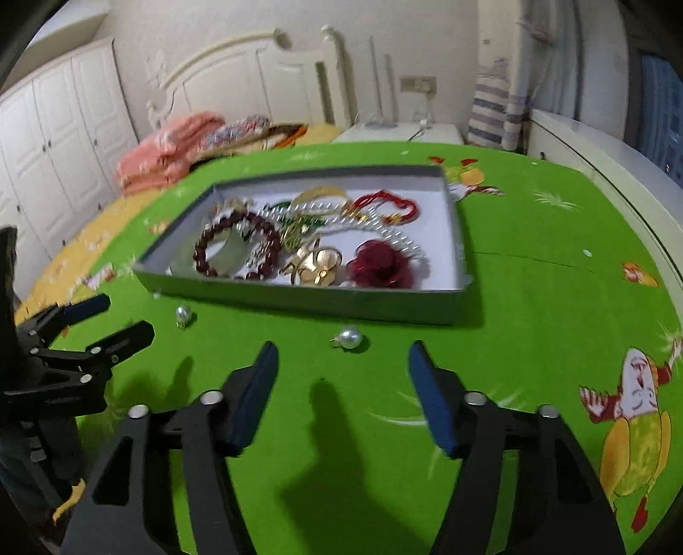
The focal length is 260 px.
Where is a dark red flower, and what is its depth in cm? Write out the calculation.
Position in the image: (378, 264)
Endpoints: (348, 263), (409, 264)
Size in pixels = sqrt((409 - 348)**2 + (264 - 263)**2) = 61 px
Actual size ~ 4.2 cm
Depth = focal length * actual size / size in pixels = 260 * 4.2 / 61 = 17.9 cm
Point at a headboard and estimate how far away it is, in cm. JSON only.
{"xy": [238, 77], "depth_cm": 107.1}
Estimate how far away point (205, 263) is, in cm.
19.2
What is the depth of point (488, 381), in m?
0.122
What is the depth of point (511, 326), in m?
0.142
